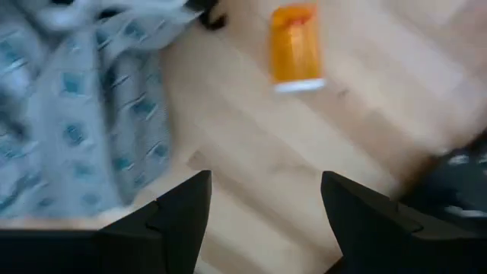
find the forward offset of the small orange pill bottle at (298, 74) from the fingertips along the gripper's axis
Tell me briefly.
Answer:
The small orange pill bottle: 0.113 m.
Lateral shift needed to align the end effector with the small orange pill bottle? Tell me briefly.
Answer:
0.034 m right.
